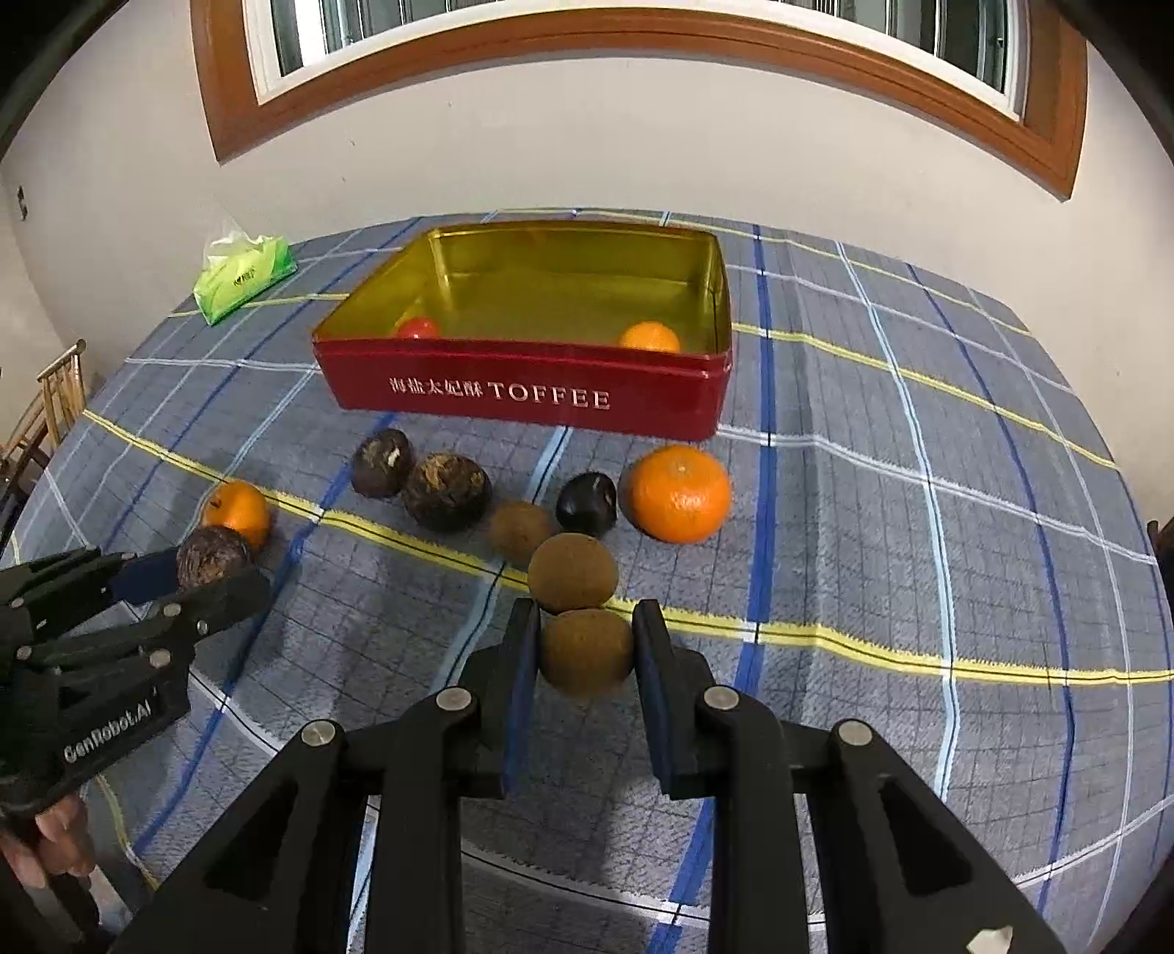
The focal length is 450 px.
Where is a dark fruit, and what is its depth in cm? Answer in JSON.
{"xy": [585, 508], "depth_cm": 17.8}
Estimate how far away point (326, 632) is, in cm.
16.2
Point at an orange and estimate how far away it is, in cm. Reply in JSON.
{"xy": [679, 492], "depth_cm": 16.9}
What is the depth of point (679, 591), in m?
0.172
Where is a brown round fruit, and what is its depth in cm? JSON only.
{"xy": [572, 568], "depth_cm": 11.9}
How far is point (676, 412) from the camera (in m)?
0.211
